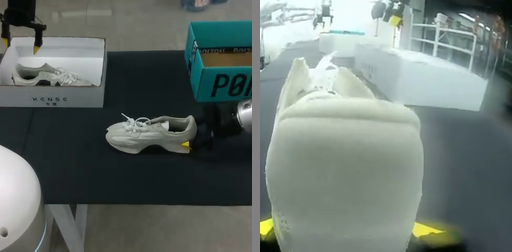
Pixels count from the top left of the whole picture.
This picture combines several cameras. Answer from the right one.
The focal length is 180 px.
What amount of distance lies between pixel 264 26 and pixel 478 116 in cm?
347.7

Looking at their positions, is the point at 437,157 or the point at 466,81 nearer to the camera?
the point at 437,157

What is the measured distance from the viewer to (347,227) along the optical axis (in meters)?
0.06

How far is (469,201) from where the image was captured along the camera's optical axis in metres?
0.18

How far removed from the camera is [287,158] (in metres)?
0.06

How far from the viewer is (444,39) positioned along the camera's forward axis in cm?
387.8

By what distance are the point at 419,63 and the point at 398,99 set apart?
3.59 inches

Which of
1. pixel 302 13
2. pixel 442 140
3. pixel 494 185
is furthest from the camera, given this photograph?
pixel 302 13

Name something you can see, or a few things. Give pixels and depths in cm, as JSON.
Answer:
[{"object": "pale shoe", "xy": [341, 170], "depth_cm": 6.2}]

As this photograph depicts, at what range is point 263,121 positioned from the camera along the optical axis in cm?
24.9

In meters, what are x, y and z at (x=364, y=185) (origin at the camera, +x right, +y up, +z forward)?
(-0.007, -0.022, 0.064)

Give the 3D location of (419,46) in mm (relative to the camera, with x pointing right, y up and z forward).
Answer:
(1083, 2321, 4917)

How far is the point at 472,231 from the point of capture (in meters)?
0.15

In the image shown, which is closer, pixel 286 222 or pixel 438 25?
pixel 286 222

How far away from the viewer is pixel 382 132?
6.7 cm

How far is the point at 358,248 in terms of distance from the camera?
0.213 ft

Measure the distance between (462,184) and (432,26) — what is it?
4.59 m

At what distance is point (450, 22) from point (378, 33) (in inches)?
74.19
